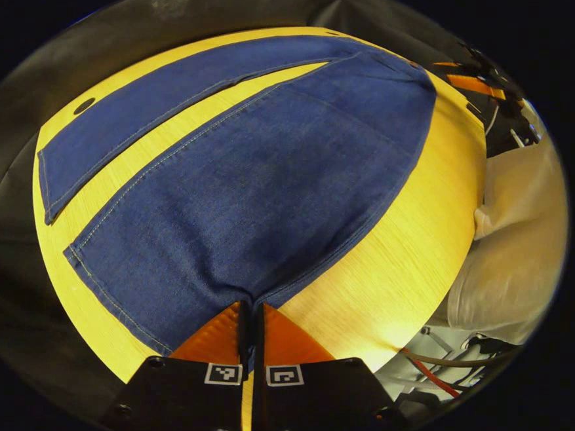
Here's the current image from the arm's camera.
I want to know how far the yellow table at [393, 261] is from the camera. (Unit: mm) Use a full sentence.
From the viewpoint of this photo, the yellow table at [393, 261] is 152 millimetres away.
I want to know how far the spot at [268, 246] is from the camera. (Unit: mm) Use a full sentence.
From the viewpoint of this photo, the spot at [268, 246] is 141 millimetres away.
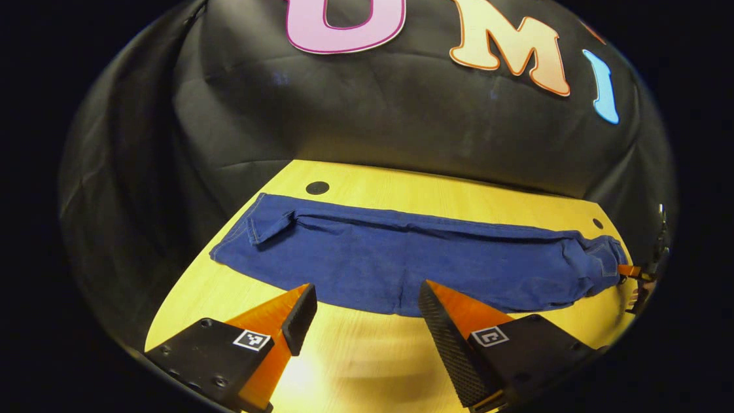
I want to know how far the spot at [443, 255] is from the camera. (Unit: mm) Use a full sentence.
From the viewpoint of this photo, the spot at [443, 255] is 344 millimetres away.
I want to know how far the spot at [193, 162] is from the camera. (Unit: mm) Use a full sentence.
From the viewpoint of this photo, the spot at [193, 162] is 494 millimetres away.
